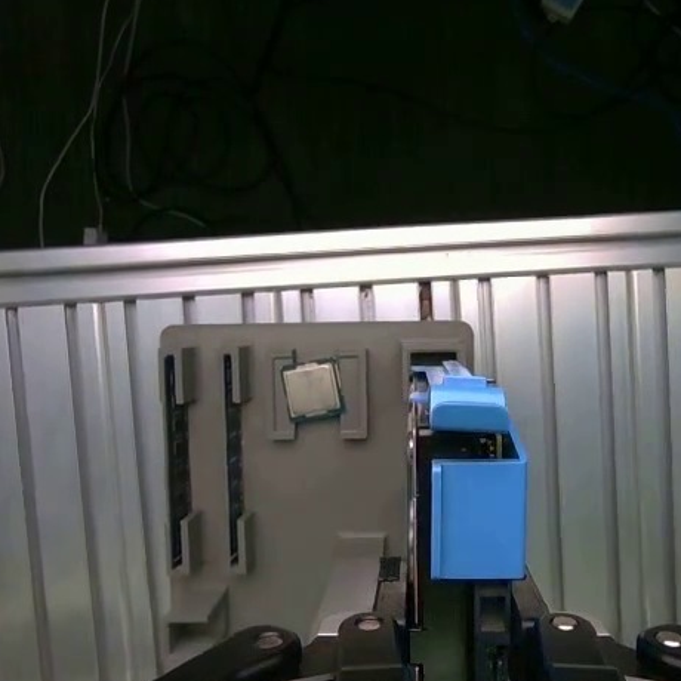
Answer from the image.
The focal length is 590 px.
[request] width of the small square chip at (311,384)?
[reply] about 1.3 inches
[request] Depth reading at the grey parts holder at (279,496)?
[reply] about 15.4 inches
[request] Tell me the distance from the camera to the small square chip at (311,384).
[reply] about 14.8 inches
